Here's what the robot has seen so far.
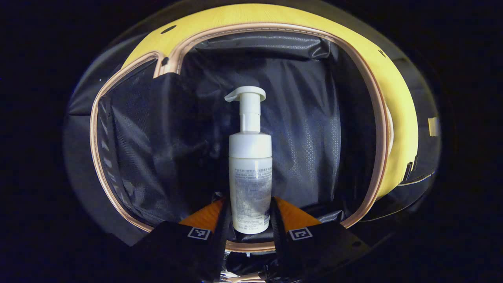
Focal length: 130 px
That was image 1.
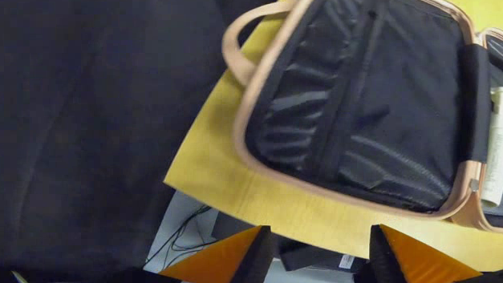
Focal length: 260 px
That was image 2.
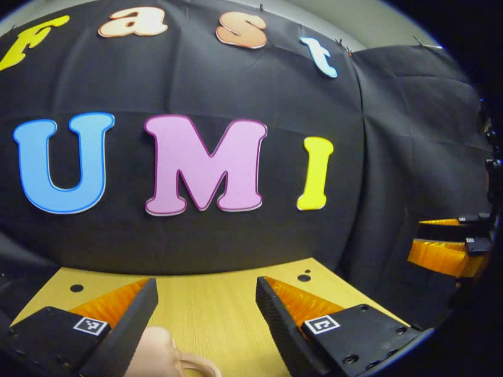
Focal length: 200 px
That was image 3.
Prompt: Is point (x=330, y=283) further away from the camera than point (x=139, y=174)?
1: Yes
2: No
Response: 1

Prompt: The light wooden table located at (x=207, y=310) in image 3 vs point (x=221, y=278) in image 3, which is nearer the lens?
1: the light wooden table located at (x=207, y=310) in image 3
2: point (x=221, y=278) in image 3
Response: 1

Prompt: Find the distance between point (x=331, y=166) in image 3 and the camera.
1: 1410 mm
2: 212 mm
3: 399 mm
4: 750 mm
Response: 4

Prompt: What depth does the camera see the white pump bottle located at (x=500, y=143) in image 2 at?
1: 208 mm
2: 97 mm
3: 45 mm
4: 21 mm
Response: 1

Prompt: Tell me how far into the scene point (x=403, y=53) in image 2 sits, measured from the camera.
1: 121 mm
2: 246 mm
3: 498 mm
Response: 2

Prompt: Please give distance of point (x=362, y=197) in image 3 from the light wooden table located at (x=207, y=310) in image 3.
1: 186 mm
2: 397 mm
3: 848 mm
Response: 3

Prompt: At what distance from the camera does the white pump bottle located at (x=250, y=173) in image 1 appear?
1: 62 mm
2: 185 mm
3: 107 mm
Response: 3

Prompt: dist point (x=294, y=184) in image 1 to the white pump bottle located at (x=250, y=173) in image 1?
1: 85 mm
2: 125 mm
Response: 1

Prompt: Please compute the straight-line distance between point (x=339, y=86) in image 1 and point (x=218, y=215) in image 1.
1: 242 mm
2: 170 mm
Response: 1

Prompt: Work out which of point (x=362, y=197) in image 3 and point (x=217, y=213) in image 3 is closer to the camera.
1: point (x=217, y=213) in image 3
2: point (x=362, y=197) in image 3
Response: 1

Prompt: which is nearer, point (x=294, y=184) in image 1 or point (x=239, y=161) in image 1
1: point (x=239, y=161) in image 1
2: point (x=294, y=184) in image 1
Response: 1

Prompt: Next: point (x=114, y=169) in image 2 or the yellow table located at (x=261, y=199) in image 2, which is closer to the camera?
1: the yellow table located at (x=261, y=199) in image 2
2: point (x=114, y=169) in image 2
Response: 1

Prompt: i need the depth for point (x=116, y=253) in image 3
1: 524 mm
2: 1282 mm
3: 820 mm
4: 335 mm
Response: 1

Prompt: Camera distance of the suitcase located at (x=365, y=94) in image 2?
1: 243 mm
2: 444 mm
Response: 1

